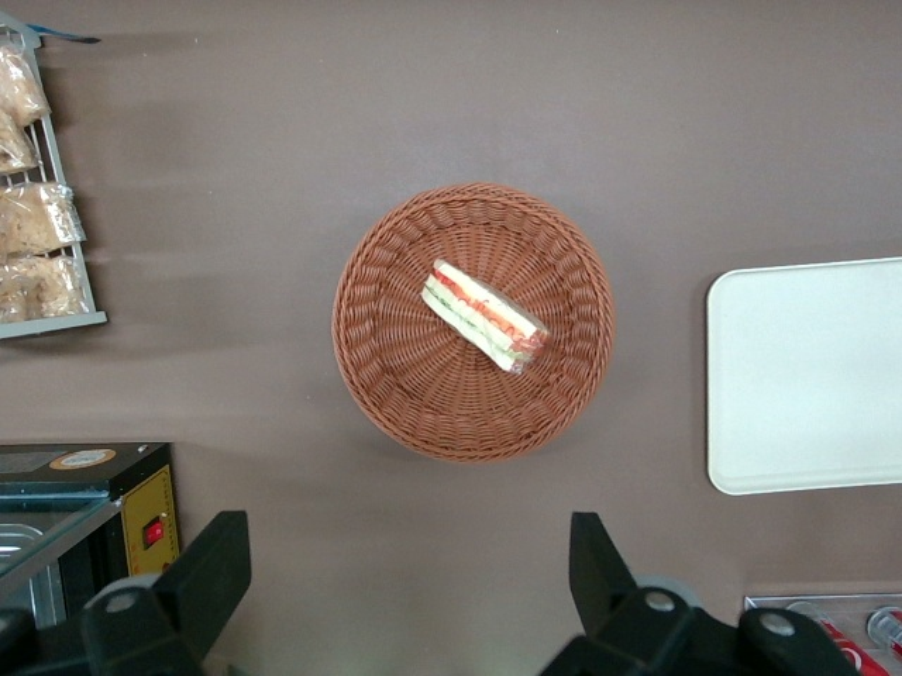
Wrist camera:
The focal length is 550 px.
Please work out how wide the basket is. 11.6 inches
Grasp planning: width of the sandwich? 2.0 inches
How far off is the sandwich from whoever took this picture? 20.7 inches
